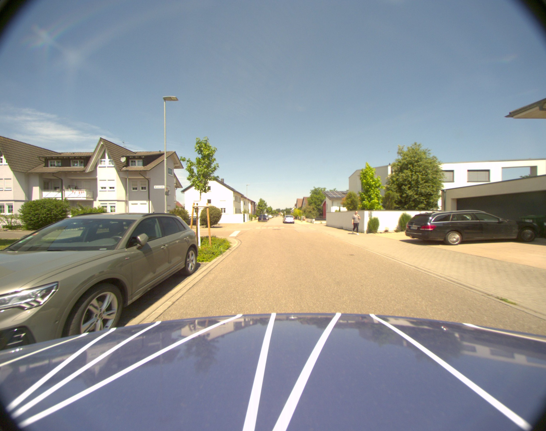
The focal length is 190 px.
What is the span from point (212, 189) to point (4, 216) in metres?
26.6

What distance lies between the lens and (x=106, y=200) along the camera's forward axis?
23137mm

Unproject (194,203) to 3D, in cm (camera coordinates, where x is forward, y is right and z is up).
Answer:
(4130, -1714, 303)

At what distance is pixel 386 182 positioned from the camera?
18.5 metres

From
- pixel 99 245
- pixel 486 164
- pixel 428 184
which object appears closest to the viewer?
pixel 99 245

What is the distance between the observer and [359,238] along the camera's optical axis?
12479 mm

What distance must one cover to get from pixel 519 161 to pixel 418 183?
1301cm

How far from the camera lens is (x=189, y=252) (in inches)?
202

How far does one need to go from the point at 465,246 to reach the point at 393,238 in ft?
10.8

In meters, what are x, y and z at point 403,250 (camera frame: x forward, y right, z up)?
(8.34, 5.64, -1.43)

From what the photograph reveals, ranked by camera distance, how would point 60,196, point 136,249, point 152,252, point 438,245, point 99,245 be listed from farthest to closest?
point 60,196 > point 438,245 > point 99,245 > point 152,252 > point 136,249

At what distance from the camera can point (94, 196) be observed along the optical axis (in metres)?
24.1

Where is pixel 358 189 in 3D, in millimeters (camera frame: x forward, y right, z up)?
(25103, 11018, 3668)

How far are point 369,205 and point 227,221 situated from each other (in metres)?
27.5

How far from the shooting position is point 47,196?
23261 mm

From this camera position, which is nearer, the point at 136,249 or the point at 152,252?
the point at 136,249

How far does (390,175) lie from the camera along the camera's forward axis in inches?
650

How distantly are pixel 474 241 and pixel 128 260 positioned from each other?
12.2 m

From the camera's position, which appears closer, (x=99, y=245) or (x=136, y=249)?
(x=136, y=249)

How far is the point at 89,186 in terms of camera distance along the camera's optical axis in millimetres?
24173

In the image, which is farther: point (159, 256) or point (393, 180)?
point (393, 180)

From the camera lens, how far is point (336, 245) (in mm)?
10178

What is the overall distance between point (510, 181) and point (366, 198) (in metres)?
7.17
